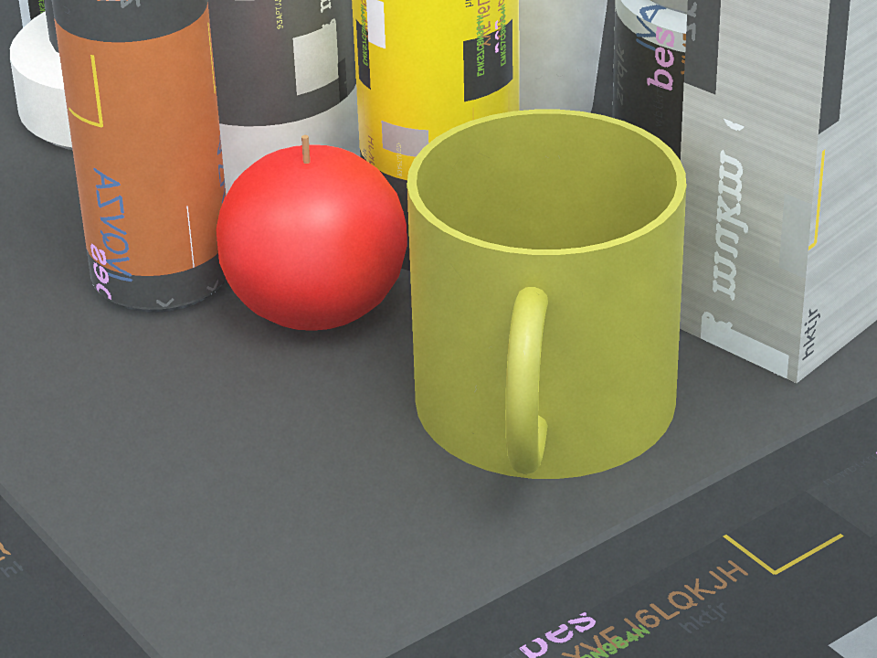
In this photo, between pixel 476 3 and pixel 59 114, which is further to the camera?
pixel 59 114

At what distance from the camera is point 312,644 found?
0.662 m

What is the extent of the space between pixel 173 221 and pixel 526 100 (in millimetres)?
183

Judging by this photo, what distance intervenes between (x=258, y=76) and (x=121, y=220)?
0.277 ft

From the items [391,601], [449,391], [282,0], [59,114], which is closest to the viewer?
[391,601]

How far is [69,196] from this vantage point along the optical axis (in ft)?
2.870

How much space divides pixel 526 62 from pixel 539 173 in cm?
13.9

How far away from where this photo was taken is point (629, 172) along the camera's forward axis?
742 millimetres

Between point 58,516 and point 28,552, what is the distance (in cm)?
2.0

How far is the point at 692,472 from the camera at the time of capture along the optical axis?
0.724 meters

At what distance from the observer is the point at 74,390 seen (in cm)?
76.9

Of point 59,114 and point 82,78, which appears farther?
point 59,114

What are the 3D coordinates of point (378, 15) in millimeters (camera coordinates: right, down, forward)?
(-21, -110, 769)

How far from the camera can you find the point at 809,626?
5.394 feet

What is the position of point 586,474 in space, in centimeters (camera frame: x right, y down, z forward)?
(4.9, 4.8, 72.4)

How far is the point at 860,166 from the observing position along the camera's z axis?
734mm

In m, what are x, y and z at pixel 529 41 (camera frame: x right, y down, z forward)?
(0.036, -0.115, 0.878)

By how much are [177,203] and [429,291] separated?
120 millimetres

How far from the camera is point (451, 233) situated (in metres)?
0.683

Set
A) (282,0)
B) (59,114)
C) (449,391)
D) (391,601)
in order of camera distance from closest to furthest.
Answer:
(391,601)
(449,391)
(282,0)
(59,114)

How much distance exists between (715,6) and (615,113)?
6.51 inches

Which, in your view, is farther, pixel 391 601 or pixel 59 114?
pixel 59 114

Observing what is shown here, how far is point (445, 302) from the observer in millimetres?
700
